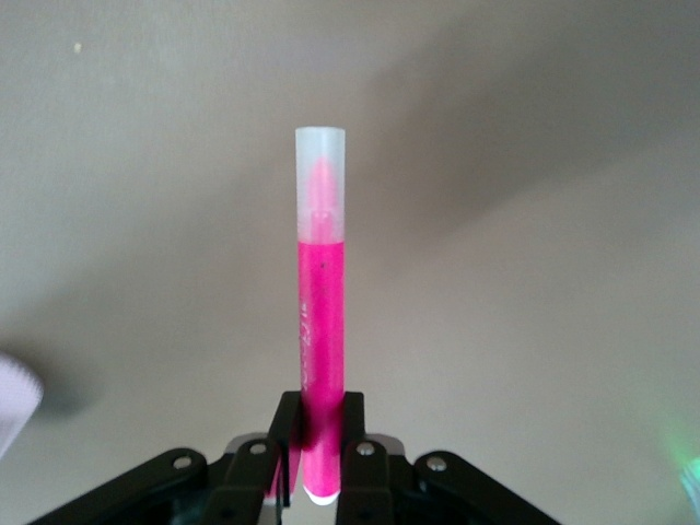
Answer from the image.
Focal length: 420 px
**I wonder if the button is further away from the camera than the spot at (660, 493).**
not found

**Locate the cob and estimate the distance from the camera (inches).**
no cob in view

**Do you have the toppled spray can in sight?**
no

